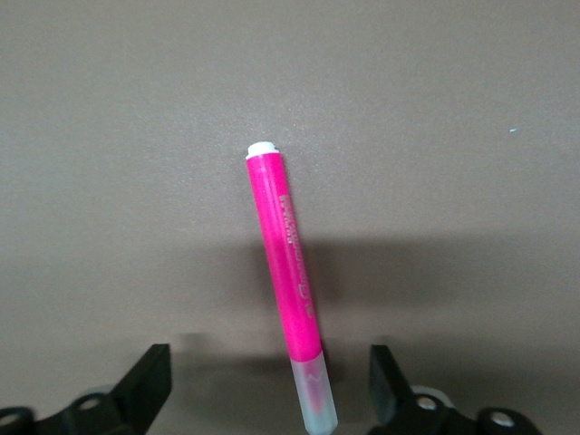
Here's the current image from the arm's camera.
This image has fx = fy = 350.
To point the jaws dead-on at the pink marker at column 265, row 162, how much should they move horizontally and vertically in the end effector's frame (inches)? Approximately 0.0 inches to the left and 3.5 inches up.
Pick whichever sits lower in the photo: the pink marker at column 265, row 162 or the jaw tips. In the photo, the jaw tips appear lower than the pink marker at column 265, row 162.
